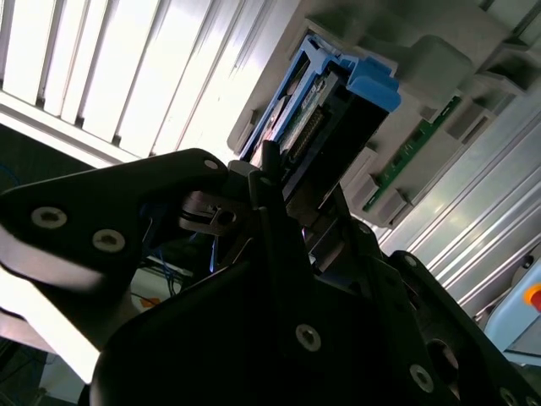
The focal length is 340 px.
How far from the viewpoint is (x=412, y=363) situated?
7.1cm

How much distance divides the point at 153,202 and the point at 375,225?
1.051 ft

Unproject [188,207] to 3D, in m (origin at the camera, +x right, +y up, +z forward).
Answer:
(-0.026, -0.002, 0.107)

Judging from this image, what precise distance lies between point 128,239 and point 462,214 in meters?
0.399

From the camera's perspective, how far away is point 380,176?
34.5 centimetres

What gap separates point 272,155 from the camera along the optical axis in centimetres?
13.9

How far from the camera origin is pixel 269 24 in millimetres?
292

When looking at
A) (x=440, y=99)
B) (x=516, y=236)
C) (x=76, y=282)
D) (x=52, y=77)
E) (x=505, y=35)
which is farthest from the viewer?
(x=516, y=236)

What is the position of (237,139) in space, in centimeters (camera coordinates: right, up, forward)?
(-3.3, 6.2, 33.8)

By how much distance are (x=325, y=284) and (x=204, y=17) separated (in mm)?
282

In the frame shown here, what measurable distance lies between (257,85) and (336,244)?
0.227m

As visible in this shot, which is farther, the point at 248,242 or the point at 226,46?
the point at 226,46

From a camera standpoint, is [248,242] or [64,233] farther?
[248,242]

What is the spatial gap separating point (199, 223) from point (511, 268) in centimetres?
45.6

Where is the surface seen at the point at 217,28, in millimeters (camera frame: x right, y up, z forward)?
(-46, 153, 295)

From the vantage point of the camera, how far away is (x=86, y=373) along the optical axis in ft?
0.218

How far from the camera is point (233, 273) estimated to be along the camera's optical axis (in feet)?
0.275

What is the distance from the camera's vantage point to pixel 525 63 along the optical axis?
0.271m

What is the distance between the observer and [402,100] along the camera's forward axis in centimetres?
31.2

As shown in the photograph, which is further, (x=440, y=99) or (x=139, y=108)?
(x=139, y=108)

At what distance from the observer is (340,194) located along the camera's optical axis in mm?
146

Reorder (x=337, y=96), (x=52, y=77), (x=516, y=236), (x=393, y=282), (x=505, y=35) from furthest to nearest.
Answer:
1. (x=516, y=236)
2. (x=52, y=77)
3. (x=505, y=35)
4. (x=337, y=96)
5. (x=393, y=282)

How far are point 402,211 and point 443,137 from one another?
8.4cm
